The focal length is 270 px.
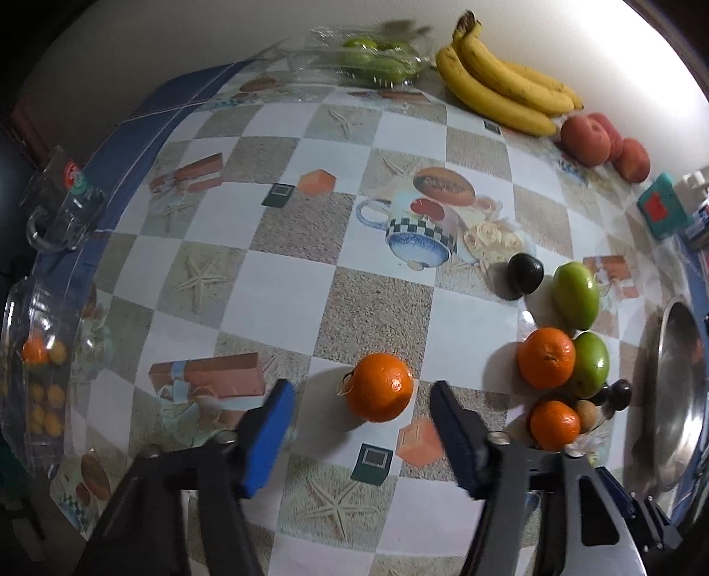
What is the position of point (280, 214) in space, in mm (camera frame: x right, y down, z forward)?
(-60, -74, 192)

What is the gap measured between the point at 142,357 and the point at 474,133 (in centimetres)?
37.2

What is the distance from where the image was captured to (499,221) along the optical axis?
19.5 centimetres

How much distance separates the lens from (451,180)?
20.4 cm

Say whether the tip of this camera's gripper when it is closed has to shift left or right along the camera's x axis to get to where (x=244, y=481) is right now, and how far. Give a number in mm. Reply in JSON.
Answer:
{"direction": "left", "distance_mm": 31}

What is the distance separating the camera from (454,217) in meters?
0.19

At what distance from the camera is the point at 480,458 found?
0.213 feet

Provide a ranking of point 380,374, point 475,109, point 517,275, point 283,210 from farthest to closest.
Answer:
point 475,109
point 283,210
point 517,275
point 380,374

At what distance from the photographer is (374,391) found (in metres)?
0.13

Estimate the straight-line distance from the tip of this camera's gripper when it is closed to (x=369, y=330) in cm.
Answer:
4.6

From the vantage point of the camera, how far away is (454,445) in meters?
0.08

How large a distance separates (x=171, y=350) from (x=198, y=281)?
55mm

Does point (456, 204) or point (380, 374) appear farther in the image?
point (456, 204)

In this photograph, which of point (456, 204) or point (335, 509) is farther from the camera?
point (456, 204)

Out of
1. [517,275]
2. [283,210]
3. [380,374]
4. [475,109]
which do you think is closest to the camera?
[380,374]

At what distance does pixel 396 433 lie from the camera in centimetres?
15.2

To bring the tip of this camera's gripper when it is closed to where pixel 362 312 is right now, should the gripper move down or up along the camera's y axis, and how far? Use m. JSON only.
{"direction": "up", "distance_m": 0.034}

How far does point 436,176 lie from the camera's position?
205 mm

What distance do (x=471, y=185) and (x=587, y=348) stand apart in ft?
0.53

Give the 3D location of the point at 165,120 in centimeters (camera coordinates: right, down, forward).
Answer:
(-28.4, -28.3, 24.8)

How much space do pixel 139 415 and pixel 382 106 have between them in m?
0.37

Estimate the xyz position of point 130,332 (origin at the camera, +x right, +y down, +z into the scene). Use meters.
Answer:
(-0.186, 0.016, 0.164)

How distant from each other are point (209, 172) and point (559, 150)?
410 millimetres

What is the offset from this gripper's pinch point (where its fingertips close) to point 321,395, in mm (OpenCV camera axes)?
(-23, 15, 27)

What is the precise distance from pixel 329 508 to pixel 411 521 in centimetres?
5.4

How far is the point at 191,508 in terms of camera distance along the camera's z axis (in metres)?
0.13

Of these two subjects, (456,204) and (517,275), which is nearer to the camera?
(517,275)
